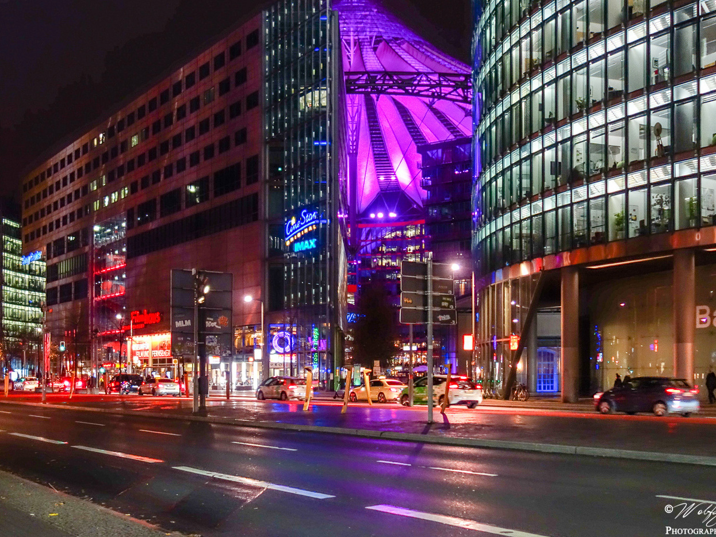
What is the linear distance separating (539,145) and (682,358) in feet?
53.5

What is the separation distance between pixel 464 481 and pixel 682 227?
107ft

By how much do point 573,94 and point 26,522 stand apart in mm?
44633

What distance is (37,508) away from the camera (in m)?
12.3

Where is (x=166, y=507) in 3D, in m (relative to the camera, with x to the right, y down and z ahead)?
(-2.72, 3.40, 12.58)

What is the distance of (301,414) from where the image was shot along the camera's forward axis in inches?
1358

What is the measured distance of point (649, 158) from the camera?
148 ft

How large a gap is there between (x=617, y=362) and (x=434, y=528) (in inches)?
1854

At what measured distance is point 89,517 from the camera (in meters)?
11.4

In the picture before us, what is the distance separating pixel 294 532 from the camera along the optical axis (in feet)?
34.5

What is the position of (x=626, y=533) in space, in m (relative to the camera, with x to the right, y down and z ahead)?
(3.04, 3.01, 9.92)

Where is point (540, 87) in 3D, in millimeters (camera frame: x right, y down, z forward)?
(11225, -11135, 53496)

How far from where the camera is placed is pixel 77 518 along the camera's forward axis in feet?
37.0

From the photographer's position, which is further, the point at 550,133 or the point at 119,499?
the point at 550,133

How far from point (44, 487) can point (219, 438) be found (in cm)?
1080

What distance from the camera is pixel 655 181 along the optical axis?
44.7 metres

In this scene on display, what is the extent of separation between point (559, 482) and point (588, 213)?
3625cm

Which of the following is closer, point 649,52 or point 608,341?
point 649,52

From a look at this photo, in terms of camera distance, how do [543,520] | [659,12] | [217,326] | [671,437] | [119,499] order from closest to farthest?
[543,520], [119,499], [671,437], [217,326], [659,12]

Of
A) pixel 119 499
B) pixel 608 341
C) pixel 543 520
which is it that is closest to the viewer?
pixel 543 520

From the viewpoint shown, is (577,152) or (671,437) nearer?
(671,437)

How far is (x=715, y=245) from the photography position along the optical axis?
42432mm

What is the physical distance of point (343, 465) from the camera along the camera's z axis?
17529 mm
